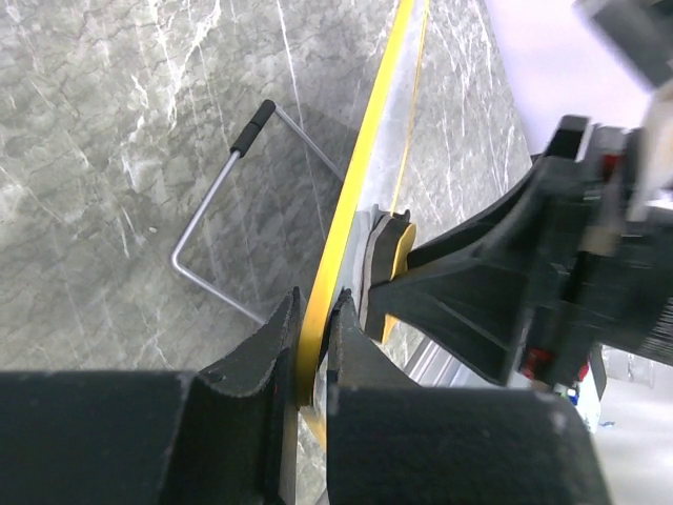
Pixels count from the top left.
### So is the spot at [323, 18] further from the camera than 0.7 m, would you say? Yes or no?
no

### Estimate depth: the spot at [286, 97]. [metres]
Roughly 0.330 m from the viewpoint.

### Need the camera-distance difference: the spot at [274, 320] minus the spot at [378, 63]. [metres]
Estimated -0.297 m.

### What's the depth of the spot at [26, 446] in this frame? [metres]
Around 0.033 m.

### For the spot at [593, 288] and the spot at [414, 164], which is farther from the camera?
The spot at [414, 164], it's more distant.

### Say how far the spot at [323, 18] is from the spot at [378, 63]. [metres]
About 0.076 m apart.

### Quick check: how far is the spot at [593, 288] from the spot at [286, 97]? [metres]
0.271 m or so.

